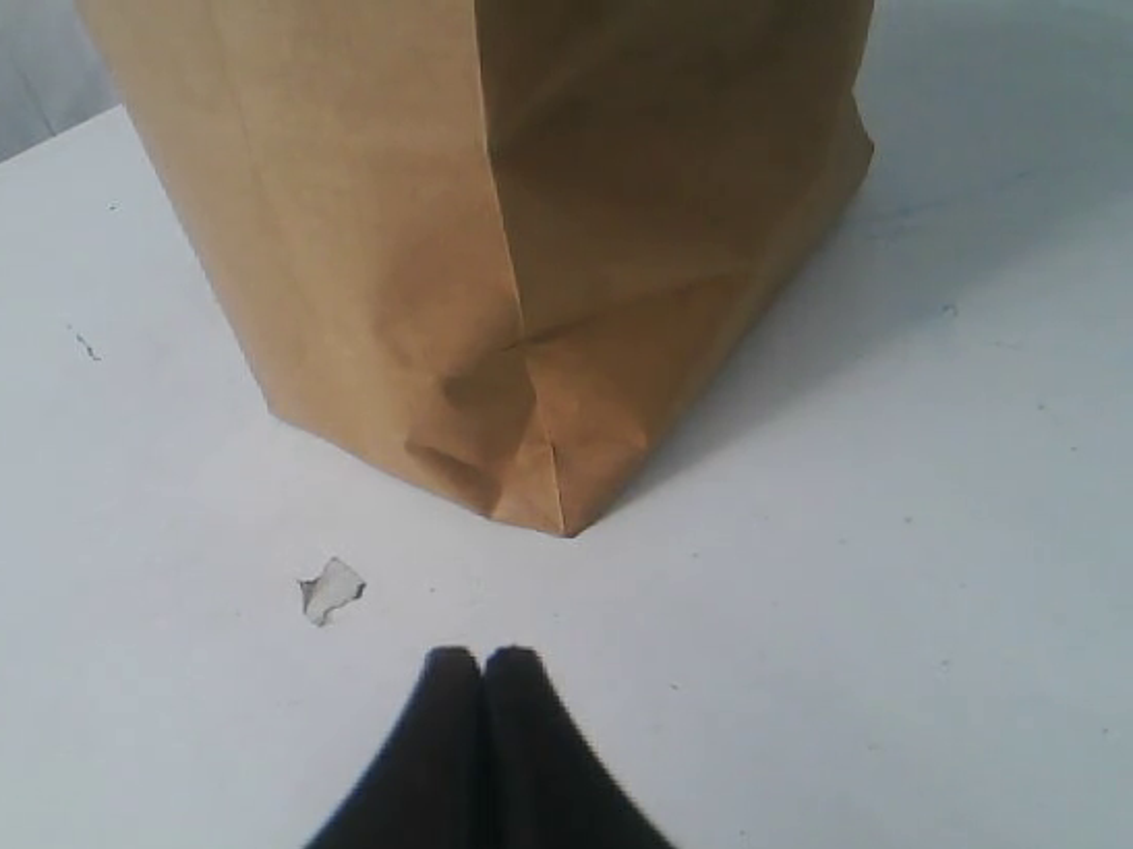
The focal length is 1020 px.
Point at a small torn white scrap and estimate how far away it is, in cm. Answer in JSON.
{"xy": [338, 584], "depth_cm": 32.2}
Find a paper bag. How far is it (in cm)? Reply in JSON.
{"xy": [491, 228], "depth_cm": 22.8}
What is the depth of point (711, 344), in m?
0.33
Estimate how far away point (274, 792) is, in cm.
27.6
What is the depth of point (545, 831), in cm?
7.8
